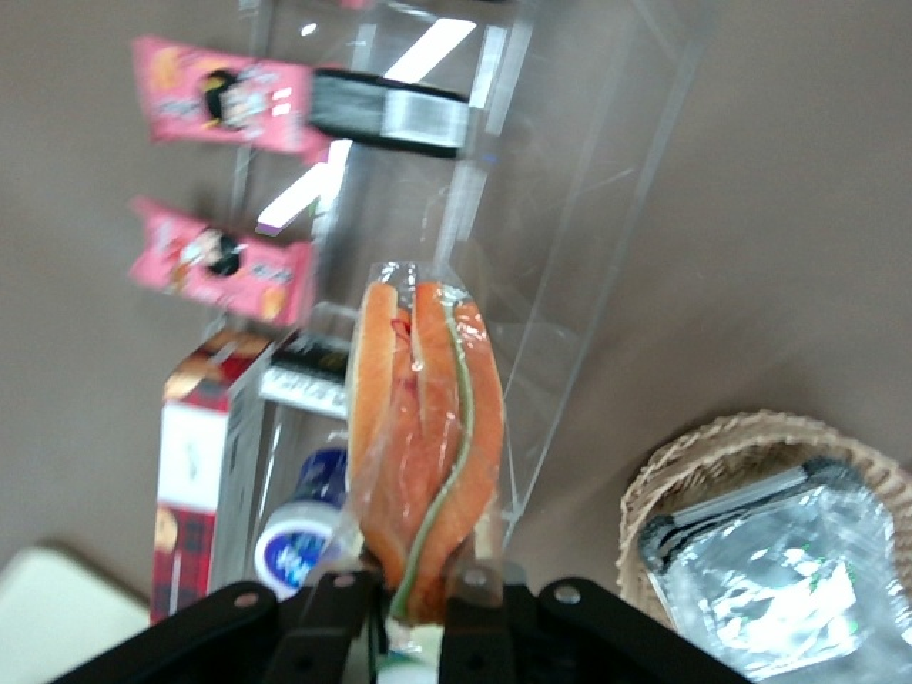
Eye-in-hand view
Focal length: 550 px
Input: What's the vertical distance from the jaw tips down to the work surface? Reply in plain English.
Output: To bring its tips level with the work surface, the hand must descend 0.277 m.
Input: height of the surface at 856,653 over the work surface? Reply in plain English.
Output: Measured up from the work surface, the surface at 856,653 is at 0.050 m.
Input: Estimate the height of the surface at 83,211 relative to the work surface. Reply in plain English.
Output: Measured up from the work surface, the surface at 83,211 is at 0.000 m.
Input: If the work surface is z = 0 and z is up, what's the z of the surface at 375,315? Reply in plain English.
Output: Relative to the work surface, the height of the surface at 375,315 is 0.259 m.
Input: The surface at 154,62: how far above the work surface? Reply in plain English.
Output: The surface at 154,62 is 0.066 m above the work surface.
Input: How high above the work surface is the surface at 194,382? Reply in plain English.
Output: The surface at 194,382 is 0.111 m above the work surface.
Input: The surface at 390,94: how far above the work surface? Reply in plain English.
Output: Measured up from the work surface, the surface at 390,94 is at 0.142 m.
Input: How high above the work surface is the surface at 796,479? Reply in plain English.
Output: The surface at 796,479 is 0.073 m above the work surface.
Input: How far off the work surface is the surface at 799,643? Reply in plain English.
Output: The surface at 799,643 is 0.051 m above the work surface.
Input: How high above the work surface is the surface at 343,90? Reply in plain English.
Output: Measured up from the work surface, the surface at 343,90 is at 0.143 m.
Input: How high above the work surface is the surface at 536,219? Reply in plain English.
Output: The surface at 536,219 is 0.000 m above the work surface.
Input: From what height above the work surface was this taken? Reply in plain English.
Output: The lens's height over the work surface is 0.404 m.
